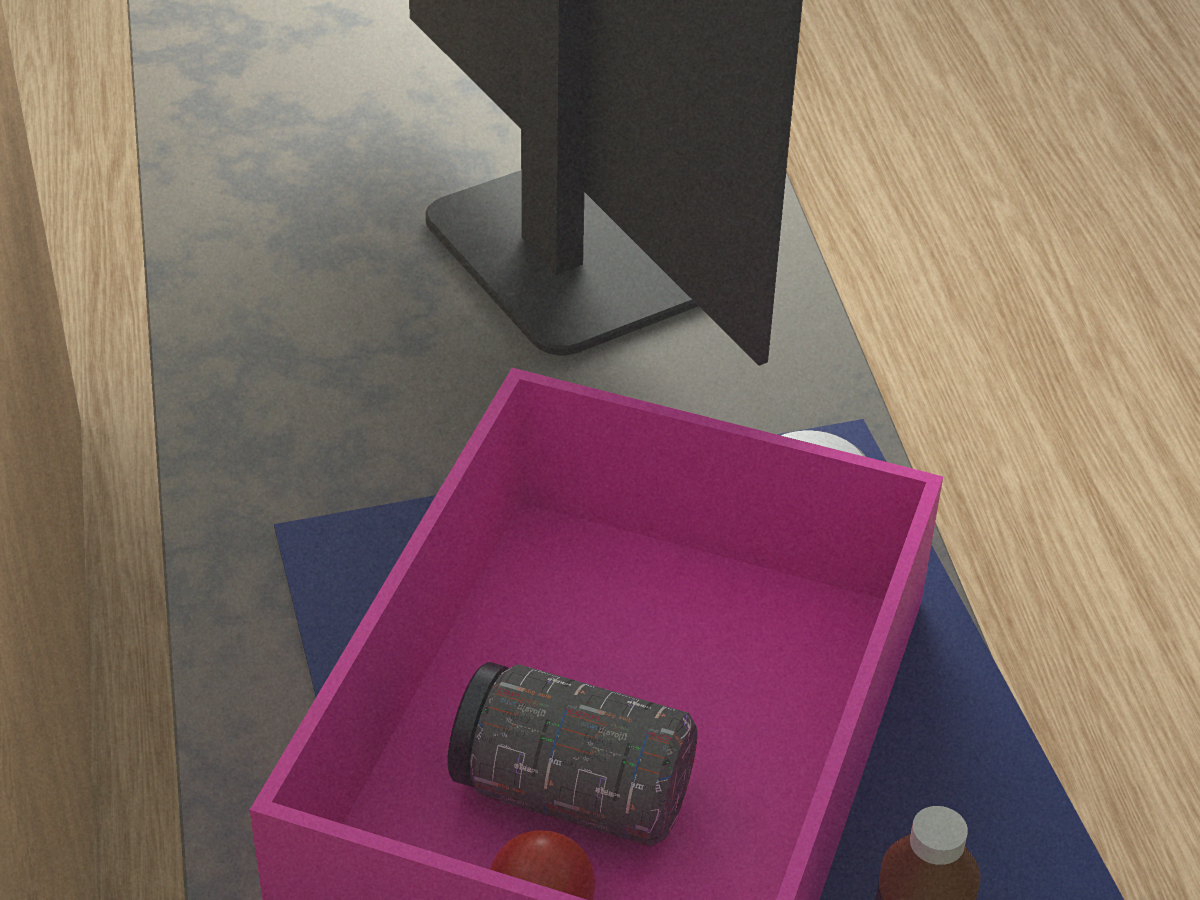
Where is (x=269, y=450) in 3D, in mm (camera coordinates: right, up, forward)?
(-242, 0, 1615)

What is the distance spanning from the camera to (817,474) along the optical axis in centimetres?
145.6

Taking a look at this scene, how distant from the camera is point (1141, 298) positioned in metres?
3.117

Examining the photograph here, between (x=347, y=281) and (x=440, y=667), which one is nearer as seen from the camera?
(x=440, y=667)

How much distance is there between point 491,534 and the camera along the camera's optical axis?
152.2 cm

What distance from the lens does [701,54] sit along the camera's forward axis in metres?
1.490

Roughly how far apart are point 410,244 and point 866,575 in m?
0.513

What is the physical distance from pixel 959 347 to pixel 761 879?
5.848 ft

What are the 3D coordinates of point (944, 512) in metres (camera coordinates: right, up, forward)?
(0.436, -0.079, 2.794)

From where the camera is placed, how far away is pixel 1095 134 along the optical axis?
340.8cm

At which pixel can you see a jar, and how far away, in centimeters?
(573,751), 131.3 centimeters

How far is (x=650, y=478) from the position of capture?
4.960ft

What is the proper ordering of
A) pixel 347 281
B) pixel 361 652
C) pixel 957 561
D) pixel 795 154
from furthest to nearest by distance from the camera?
1. pixel 795 154
2. pixel 957 561
3. pixel 347 281
4. pixel 361 652

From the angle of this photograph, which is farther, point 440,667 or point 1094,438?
point 1094,438

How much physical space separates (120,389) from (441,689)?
5.243ft

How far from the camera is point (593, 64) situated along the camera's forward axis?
5.354 feet

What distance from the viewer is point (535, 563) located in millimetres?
1529

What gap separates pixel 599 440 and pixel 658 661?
0.157 metres
